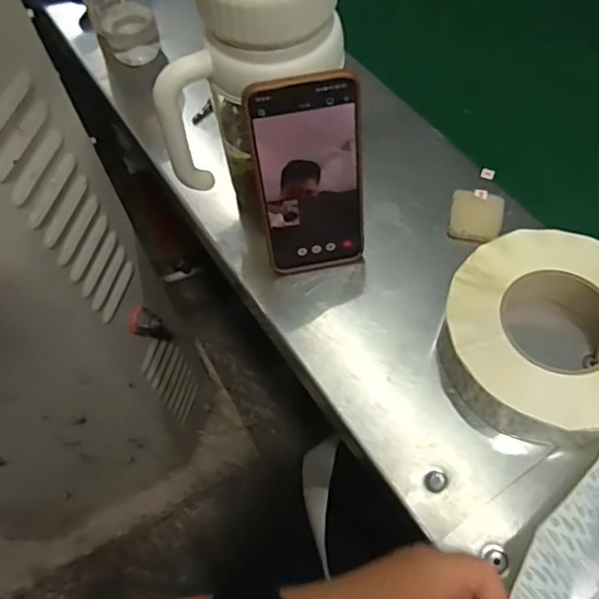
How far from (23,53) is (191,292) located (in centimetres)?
84.1

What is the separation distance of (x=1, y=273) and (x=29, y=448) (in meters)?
0.346

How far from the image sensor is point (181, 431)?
98.3cm

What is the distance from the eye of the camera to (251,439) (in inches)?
43.42

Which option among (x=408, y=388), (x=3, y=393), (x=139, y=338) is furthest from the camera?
(x=139, y=338)

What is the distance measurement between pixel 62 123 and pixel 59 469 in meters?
0.543

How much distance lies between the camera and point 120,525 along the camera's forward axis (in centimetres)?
104.0

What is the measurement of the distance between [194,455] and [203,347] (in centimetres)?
23.7

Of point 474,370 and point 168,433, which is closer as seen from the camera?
point 474,370

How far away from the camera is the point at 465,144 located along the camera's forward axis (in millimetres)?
634

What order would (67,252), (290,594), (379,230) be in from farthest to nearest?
(67,252) → (379,230) → (290,594)

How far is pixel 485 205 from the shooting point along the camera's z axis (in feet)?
1.586

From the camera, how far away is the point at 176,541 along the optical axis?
3.423ft

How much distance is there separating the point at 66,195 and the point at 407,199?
31.5 centimetres

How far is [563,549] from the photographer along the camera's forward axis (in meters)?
0.334

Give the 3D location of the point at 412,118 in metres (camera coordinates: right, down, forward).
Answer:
(0.109, -0.175, 0.547)

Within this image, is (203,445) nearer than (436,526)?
No

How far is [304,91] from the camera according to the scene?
0.362 meters

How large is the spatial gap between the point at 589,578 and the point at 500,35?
0.741 m

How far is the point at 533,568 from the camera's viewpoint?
12.53 inches

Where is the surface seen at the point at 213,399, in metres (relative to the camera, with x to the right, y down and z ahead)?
(-0.169, 0.196, 1.112)

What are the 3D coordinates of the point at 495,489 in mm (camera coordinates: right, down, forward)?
(132, 128, 380)

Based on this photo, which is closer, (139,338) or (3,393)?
(3,393)
